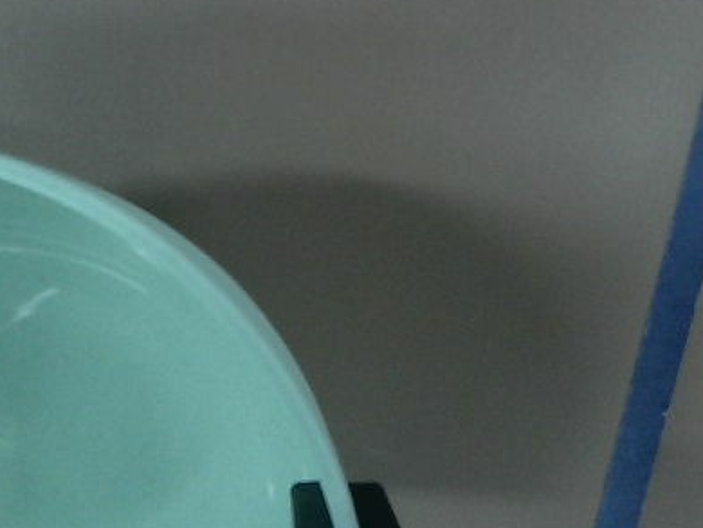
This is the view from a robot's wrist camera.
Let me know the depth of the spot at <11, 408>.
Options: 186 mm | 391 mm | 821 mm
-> 186 mm
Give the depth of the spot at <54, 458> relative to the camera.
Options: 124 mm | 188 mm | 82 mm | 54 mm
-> 188 mm
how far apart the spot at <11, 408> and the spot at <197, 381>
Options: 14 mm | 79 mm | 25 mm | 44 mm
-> 44 mm
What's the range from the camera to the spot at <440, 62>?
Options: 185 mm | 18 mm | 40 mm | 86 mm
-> 185 mm
